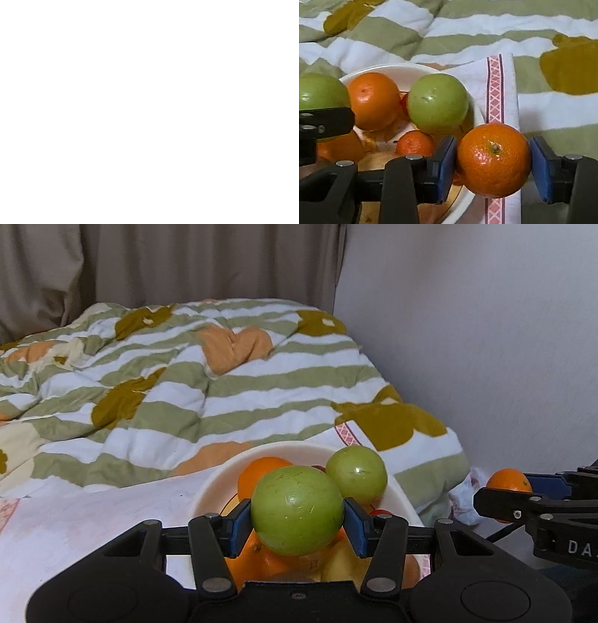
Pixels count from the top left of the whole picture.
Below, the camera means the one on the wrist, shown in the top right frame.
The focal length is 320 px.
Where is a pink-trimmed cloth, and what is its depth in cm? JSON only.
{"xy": [499, 82], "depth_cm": 35.3}
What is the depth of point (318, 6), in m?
0.778
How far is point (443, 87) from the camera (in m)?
0.267
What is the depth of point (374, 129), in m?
0.294
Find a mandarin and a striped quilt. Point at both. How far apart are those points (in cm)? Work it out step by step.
Mandarin: at (494, 160), depth ~ 12.3 cm
Striped quilt: at (401, 10), depth ~ 69.2 cm
Gap across the image ~ 26.3 cm
Depth gap = 69.2 - 12.3 = 56.9 cm
Straight-line distance = sqrt(gap across the image**2 + depth gap**2) = sqrt(26.3**2 + 56.9**2) = 62.7 cm
